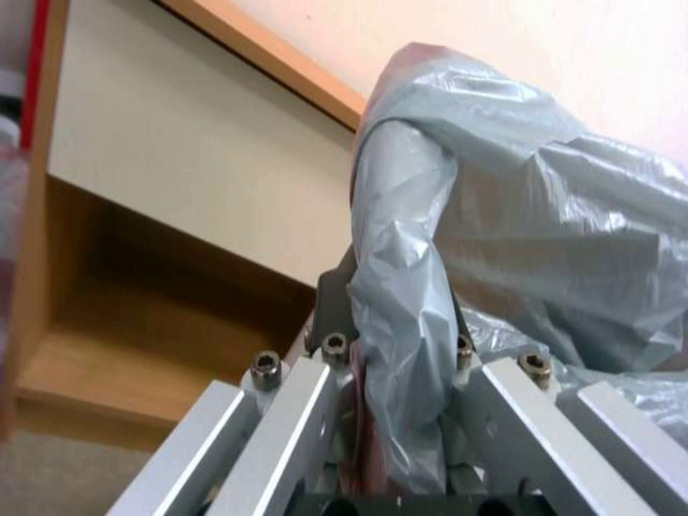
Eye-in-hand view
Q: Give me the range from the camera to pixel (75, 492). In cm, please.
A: I'd say 40.0 cm.
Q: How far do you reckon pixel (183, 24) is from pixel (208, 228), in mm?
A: It comes to 148 mm.
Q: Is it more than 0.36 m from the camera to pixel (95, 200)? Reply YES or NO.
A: YES.
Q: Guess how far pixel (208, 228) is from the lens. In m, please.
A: About 0.372 m.
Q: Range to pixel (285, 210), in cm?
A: 38.4 cm from the camera.
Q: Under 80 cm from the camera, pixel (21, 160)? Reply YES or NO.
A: YES.
